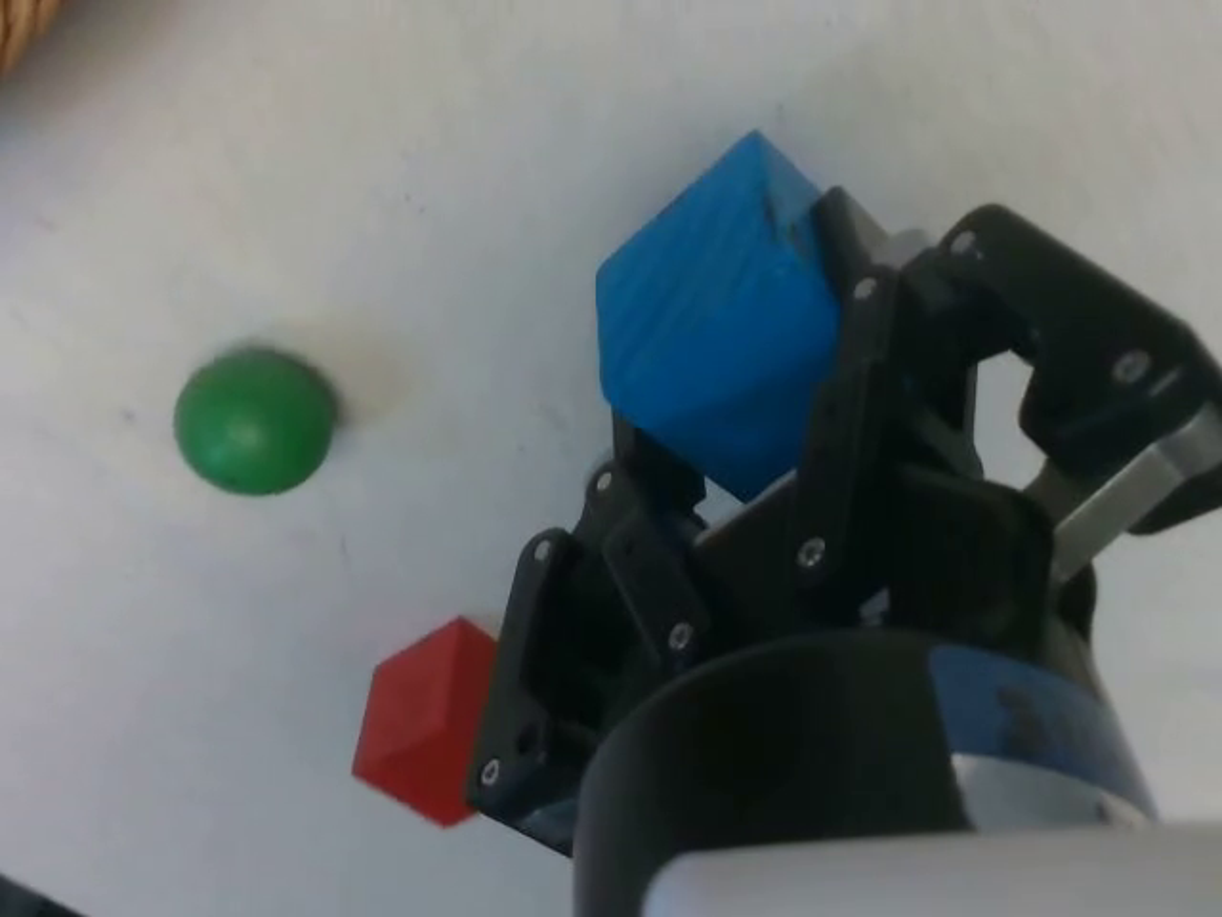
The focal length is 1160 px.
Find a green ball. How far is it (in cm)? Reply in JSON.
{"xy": [256, 415], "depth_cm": 32.7}
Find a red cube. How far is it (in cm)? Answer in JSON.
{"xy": [430, 688], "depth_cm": 42.1}
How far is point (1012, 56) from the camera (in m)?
0.288
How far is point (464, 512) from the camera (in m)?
0.400
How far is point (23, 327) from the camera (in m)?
0.349
